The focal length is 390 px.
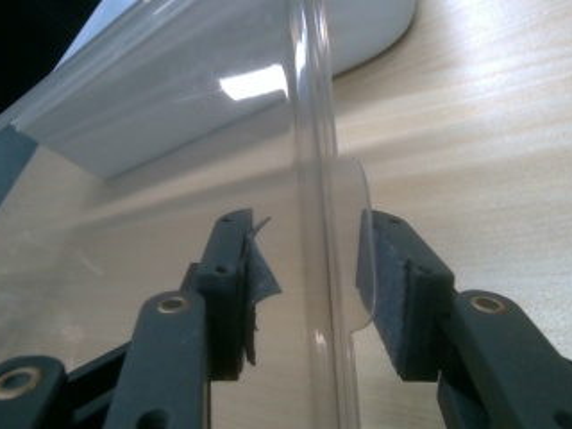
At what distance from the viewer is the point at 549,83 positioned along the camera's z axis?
15.6 centimetres

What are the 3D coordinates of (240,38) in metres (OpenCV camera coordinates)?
(-0.026, -0.100, 0.218)

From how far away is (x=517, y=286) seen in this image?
0.13 meters

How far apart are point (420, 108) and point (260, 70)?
0.09 meters

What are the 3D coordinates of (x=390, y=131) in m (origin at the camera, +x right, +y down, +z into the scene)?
(0.050, -0.040, 0.189)

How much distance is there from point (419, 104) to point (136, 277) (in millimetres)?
188

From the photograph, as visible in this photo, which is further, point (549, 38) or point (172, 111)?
point (172, 111)

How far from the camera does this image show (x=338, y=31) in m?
0.21

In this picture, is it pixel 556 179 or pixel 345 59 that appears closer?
pixel 556 179

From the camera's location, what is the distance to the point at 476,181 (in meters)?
0.15

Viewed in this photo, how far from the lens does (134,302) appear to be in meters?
0.23

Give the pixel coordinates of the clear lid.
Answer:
(161, 179)

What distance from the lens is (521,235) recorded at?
0.13m

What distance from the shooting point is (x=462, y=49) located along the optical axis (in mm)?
191

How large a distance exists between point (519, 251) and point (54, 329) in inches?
10.98

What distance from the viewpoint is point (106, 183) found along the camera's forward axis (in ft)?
1.01

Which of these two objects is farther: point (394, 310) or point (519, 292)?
point (519, 292)

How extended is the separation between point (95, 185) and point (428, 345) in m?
0.30
